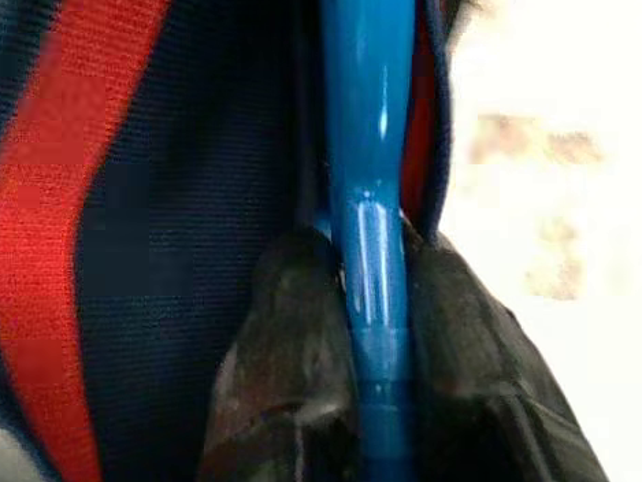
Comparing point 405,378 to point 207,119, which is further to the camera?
point 207,119

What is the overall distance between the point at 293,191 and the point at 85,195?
1.56 inches

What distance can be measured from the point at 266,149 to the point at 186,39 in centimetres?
2.8

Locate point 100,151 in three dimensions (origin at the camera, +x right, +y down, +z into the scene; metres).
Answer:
(-0.031, -0.012, 0.079)

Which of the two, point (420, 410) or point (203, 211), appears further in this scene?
point (203, 211)

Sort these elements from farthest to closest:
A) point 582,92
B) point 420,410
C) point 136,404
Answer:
point 582,92
point 136,404
point 420,410

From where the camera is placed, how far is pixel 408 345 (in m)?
0.069

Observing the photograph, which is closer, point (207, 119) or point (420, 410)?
point (420, 410)

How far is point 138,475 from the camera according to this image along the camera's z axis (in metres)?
0.083

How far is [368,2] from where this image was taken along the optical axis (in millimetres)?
68

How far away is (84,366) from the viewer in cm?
8.0

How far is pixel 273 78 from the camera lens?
0.104m

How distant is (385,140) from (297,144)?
3.9 centimetres

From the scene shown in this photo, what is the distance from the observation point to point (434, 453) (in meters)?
0.060

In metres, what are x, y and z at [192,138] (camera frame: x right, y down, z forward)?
(-0.021, -0.016, 0.092)

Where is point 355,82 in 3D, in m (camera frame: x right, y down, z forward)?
(0.004, -0.020, 0.071)

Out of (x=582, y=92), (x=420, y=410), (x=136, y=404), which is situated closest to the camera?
(x=420, y=410)

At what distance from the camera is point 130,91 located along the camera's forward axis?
0.078m

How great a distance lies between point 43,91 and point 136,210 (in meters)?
0.022

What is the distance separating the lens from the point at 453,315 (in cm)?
6.7

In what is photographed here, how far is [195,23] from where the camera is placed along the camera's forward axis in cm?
8.2

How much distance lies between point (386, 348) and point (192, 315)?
3.9cm

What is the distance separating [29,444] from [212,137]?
0.177ft
